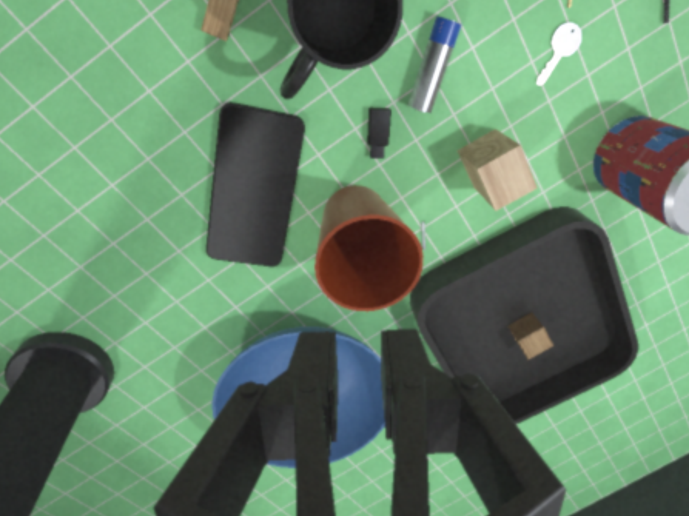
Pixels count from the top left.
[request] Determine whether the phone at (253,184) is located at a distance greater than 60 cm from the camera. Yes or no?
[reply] No.
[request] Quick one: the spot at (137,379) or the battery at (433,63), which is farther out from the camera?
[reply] The spot at (137,379).
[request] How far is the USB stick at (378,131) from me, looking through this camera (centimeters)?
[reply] 41.4 cm.
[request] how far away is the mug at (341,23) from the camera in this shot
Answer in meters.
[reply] 0.378 m.
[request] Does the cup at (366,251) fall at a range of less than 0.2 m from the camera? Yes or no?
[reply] No.
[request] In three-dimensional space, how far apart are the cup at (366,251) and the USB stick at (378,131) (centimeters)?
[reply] 10.8 cm.
